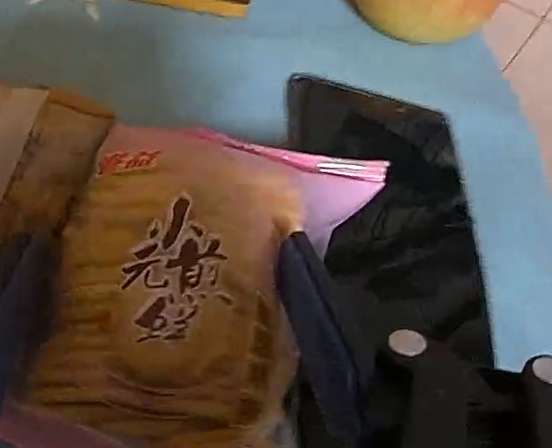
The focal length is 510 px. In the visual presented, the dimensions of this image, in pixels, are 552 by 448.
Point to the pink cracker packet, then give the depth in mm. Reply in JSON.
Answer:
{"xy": [169, 288], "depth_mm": 104}

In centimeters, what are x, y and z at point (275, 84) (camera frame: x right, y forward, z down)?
(0.0, 19.6, -5.5)

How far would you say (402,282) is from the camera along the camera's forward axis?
15.8 centimetres

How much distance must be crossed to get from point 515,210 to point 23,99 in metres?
0.193

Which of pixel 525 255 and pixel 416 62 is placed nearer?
pixel 525 255

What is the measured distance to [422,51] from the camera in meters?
0.247

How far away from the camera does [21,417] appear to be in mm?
93

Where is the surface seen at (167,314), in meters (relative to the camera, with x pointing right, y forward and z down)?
(-0.021, 0.102, 0.019)

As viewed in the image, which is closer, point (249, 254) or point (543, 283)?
point (249, 254)

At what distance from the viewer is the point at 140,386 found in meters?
0.097

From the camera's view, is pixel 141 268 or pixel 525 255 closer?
pixel 141 268

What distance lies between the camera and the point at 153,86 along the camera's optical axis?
175mm

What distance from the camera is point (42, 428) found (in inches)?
3.69

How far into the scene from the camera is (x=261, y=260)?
113mm

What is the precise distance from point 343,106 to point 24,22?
12.8 centimetres

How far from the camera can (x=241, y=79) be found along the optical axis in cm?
19.2

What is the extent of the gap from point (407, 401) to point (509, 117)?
0.208 m

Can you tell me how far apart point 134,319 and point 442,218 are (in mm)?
119
